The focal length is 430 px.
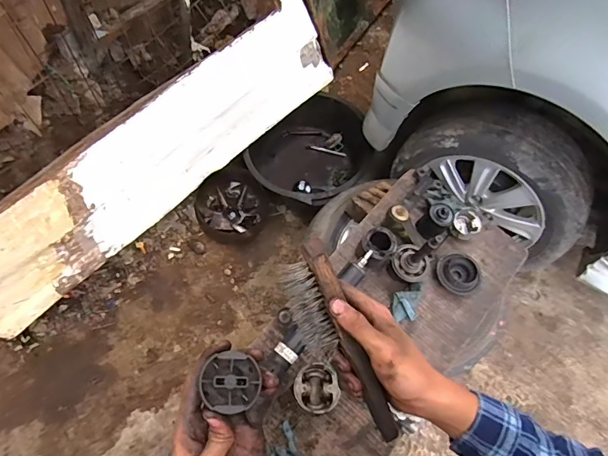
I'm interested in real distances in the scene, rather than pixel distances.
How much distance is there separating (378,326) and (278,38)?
1254 millimetres

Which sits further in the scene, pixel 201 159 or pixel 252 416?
pixel 201 159

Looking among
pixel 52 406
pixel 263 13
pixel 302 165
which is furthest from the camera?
pixel 302 165

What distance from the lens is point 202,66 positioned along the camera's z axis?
49.82 inches

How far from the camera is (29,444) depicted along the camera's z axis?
3.799ft

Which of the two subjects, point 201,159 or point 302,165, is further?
point 302,165

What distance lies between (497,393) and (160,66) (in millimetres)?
1589

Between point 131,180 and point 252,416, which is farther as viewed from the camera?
point 131,180

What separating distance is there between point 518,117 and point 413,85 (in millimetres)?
292

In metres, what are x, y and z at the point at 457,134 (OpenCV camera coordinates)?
(0.422, -0.257, 1.212)

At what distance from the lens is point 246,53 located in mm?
1350

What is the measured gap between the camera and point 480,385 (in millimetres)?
1409

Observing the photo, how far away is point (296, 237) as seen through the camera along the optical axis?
1523 mm

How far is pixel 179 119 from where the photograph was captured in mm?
1269

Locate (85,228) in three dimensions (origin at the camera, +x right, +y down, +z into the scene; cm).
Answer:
(-60.6, 0.2, 118.3)

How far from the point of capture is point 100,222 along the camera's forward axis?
3.960ft

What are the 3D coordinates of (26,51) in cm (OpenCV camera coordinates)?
(-69.2, -44.1, 106.8)

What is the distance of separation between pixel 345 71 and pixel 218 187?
77.4 centimetres

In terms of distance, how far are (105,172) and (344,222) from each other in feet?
2.205

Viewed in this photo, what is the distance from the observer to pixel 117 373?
1270mm

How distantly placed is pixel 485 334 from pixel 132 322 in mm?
1020

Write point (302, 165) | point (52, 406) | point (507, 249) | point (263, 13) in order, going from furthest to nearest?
point (302, 165) > point (263, 13) > point (52, 406) > point (507, 249)

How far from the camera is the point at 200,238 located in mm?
1465
